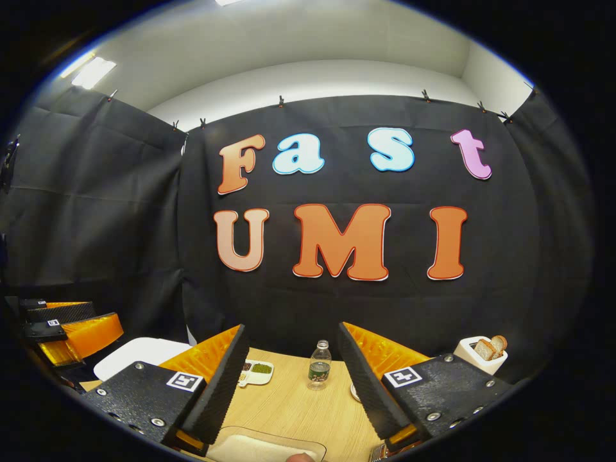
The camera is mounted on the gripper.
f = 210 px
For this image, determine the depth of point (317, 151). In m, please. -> 0.802 m
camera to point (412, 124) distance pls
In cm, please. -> 70.5 cm
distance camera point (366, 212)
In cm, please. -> 73.0 cm
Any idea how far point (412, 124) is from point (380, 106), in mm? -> 175 mm
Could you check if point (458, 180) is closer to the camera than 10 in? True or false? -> false
